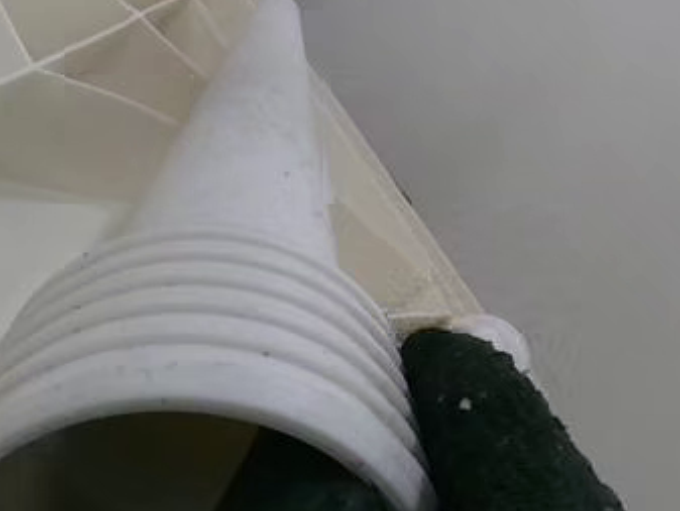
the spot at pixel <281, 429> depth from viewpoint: 61 millimetres
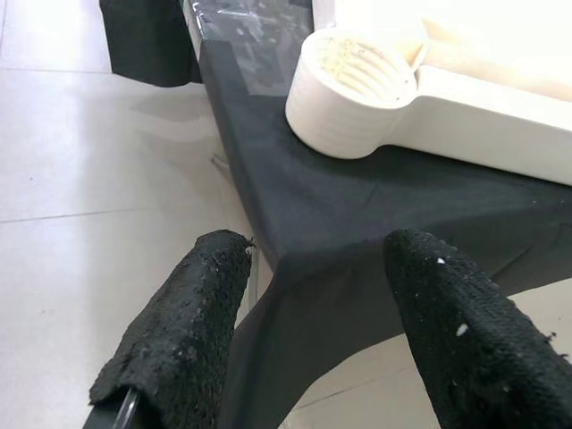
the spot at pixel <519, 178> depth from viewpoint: 218 millimetres
